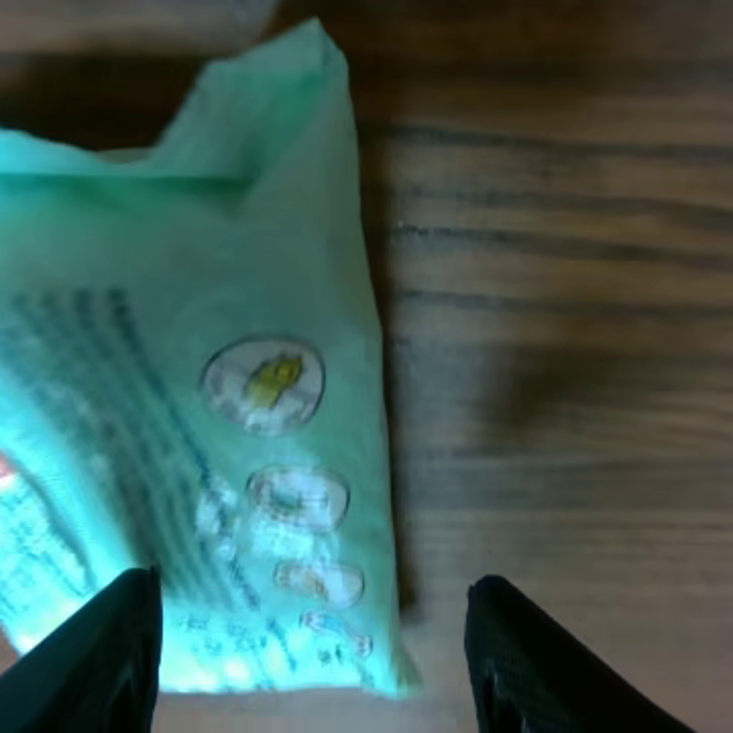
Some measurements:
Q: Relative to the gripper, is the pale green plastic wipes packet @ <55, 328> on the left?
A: yes
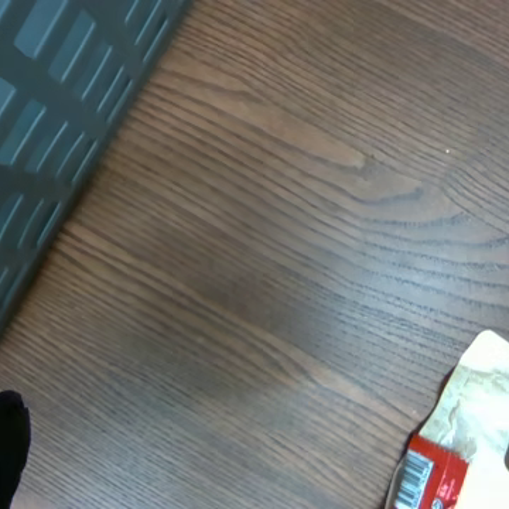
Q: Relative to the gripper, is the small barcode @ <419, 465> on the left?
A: no
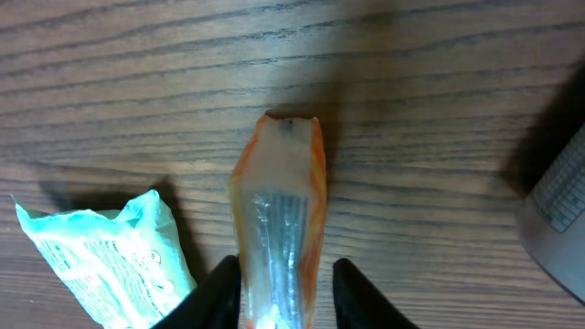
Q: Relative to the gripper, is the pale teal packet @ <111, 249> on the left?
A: yes
